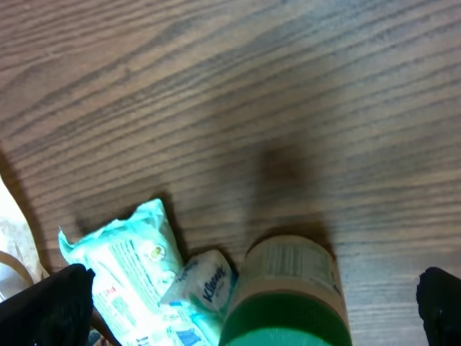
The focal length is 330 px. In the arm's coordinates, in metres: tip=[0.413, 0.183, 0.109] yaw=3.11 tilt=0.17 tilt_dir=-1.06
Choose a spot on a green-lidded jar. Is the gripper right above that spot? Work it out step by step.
Green-lidded jar: pixel (288, 311)
Spot straight below the gripper: (280, 168)
Offset right in the image ~ 0.007 m
Offset up in the image ~ -0.044 m
Image right, in the arm's axes = (cos(yaw), sin(yaw)) = (cos(3.11), sin(3.11)) = (-1.000, 0.032)
Image up, in the arm's axes = (-sin(yaw), cos(yaw)) = (-0.032, -1.000)
Move = offset right * image right + offset up * image up = 0.007 * (-1.000, 0.032) + (-0.044) * (-0.032, -1.000) = (-0.006, 0.044) m
New position = tip + move = (0.413, 0.183) + (-0.006, 0.044) = (0.407, 0.227) m
Distance to move = sqrt((-0.006)**2 + 0.044**2) = 0.044 m
Lined up (within 0.02 m)? 0.044 >= 0.02, so no
